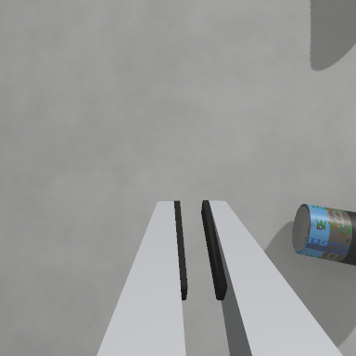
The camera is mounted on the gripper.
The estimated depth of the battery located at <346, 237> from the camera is 4.9 inches.
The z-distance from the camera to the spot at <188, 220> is 6.3 inches.
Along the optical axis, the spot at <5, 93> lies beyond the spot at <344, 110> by 1.3 inches.
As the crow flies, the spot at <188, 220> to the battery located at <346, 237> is 3.1 inches.
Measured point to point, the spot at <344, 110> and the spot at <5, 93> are 9.0 inches apart.
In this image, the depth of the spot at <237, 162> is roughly 6.3 inches.
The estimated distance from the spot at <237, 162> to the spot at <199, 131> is 1.2 inches.
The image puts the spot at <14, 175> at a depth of 7.1 inches.
